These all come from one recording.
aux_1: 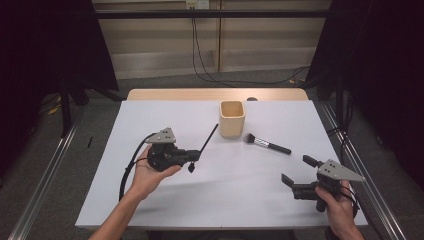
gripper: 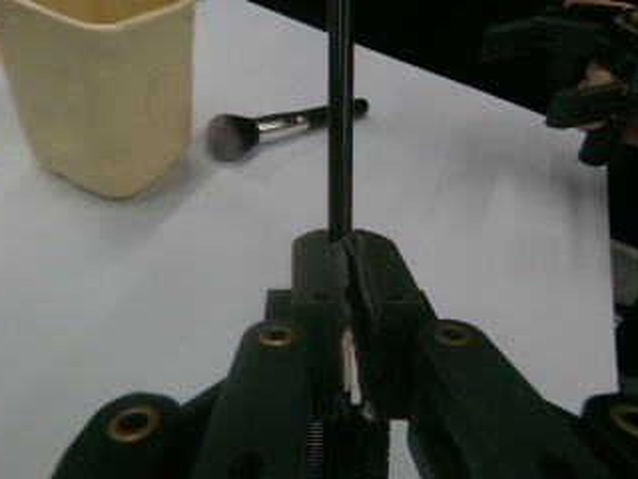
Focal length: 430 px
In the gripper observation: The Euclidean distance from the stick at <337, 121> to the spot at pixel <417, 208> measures 233 mm.
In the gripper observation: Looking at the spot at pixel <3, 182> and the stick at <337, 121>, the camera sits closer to the stick at <337, 121>.
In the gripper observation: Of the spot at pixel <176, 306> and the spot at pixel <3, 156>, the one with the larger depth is the spot at pixel <3, 156>.
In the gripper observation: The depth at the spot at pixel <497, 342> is 257 mm.
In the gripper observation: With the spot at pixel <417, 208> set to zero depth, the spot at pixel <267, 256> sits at -67 mm.
